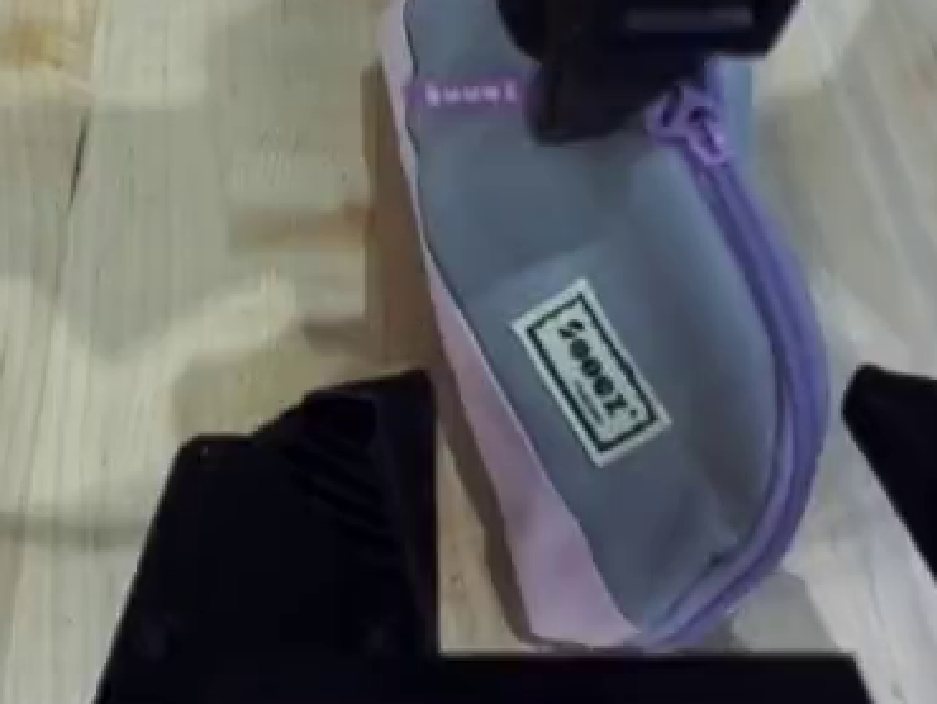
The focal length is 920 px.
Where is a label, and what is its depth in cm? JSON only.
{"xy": [601, 391], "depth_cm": 20.7}
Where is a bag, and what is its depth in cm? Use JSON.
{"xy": [619, 292], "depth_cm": 20.3}
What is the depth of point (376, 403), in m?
0.152
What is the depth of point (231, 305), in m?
0.265
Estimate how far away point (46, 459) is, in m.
0.234
